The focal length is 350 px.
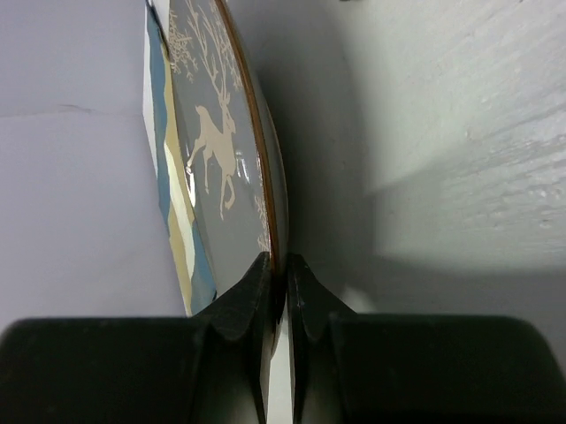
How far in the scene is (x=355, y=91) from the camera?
105 millimetres

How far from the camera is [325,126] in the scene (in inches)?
4.90

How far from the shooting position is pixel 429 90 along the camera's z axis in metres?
0.080

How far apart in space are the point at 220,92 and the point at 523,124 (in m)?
0.159

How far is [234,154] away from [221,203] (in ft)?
0.174

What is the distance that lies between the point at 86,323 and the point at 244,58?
0.111m

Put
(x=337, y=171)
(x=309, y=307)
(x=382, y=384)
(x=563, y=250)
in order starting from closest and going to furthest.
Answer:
(x=382, y=384), (x=563, y=250), (x=309, y=307), (x=337, y=171)

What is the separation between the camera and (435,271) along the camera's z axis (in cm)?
8.7

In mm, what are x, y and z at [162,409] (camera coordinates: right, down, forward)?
(-11, 19, 33)

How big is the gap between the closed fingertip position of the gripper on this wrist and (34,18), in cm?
56.3

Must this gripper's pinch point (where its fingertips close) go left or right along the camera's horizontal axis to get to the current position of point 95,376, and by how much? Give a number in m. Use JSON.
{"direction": "left", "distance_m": 0.017}

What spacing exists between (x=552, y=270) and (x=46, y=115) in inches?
31.55

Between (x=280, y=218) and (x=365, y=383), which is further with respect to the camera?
(x=280, y=218)

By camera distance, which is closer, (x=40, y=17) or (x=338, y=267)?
(x=338, y=267)

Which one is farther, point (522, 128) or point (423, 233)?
point (423, 233)

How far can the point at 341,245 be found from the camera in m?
0.128

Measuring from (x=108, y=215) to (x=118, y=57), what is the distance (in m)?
0.296

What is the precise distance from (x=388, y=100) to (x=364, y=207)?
0.110 ft

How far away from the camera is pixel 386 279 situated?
0.107 metres

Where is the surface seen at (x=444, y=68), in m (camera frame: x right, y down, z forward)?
(0.036, -0.031, 0.075)

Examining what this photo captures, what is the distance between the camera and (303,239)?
157 millimetres

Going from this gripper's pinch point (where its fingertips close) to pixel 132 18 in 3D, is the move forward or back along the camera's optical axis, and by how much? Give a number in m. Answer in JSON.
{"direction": "forward", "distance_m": 0.379}

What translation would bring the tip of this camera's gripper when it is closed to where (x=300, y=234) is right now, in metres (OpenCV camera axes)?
(0.009, -0.010, 0.011)

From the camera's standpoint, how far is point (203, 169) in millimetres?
256

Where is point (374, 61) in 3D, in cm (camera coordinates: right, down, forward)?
(2.6, -4.1, 9.5)

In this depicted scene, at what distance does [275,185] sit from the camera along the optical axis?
0.120 meters

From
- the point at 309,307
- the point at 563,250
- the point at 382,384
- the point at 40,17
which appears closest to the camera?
the point at 382,384
